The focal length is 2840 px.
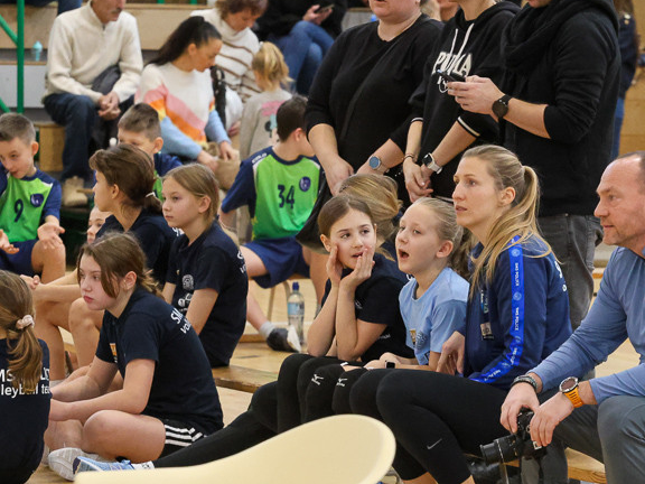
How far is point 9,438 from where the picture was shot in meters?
8.64

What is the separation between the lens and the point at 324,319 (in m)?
8.60

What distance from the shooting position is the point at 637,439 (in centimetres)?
651

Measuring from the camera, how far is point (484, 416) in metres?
7.23

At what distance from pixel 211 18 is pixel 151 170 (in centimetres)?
687

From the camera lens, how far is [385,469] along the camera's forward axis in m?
4.85

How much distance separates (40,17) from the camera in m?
19.9

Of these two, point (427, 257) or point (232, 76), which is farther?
point (232, 76)

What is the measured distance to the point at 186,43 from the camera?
1582 centimetres

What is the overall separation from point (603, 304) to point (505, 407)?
0.40m

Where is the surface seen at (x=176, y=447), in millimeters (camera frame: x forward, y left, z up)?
(8971, 461, -648)

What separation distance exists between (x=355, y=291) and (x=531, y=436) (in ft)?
5.63

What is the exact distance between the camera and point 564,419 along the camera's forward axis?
695 centimetres

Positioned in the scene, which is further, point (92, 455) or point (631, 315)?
point (92, 455)

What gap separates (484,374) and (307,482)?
2.11 metres

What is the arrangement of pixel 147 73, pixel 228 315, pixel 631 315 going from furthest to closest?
pixel 147 73
pixel 228 315
pixel 631 315

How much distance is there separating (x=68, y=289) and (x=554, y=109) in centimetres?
336

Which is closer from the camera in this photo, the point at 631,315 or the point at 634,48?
the point at 631,315

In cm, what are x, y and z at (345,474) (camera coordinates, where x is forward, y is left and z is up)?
(521, -4, -43)

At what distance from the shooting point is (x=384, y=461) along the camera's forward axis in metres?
4.86

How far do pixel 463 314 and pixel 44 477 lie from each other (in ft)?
6.63

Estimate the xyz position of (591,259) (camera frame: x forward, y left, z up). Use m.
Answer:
(8.72, -0.83, -0.05)

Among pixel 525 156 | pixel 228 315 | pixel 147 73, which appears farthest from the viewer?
pixel 147 73
